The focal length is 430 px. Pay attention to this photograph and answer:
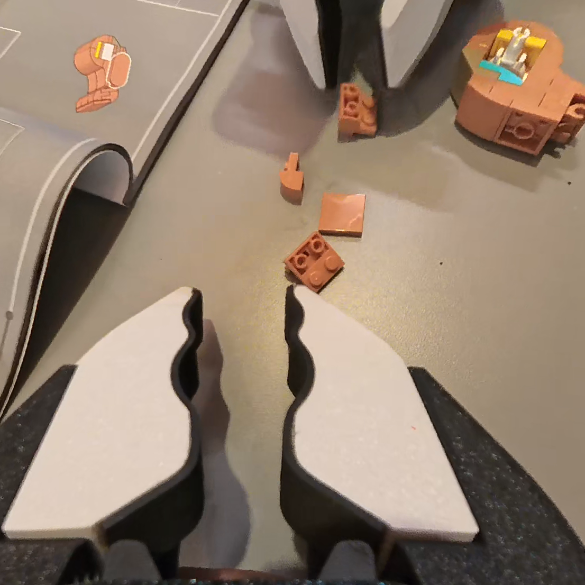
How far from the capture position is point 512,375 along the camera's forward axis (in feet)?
0.468

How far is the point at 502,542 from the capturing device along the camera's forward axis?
6.2cm

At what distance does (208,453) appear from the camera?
0.138 metres

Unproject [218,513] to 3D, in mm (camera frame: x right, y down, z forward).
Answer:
(-25, 73, 131)

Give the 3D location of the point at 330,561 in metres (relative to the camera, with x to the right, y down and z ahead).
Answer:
(0.005, 0.037, 0.056)

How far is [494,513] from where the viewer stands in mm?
66

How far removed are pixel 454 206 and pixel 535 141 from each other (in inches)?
1.31

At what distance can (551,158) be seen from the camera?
0.170m

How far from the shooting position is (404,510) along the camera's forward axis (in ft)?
0.210

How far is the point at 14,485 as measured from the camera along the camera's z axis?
6.0cm

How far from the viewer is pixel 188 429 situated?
7.4cm

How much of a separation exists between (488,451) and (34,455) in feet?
0.257

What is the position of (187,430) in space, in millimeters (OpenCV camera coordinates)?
(-20, 26, 74)

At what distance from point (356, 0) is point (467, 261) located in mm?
133

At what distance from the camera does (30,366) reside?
0.502 ft

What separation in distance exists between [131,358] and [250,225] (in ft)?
0.297
